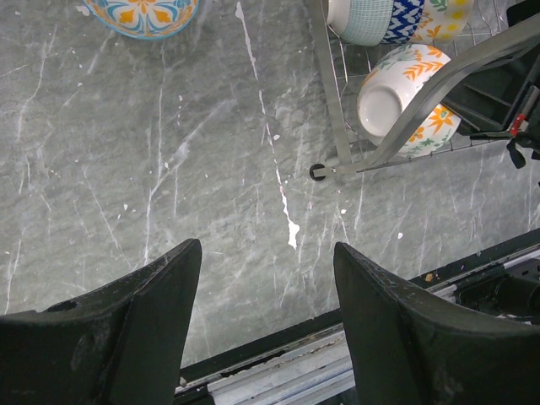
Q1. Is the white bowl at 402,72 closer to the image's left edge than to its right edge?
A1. No

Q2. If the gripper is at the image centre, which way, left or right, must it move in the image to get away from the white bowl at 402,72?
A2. Left

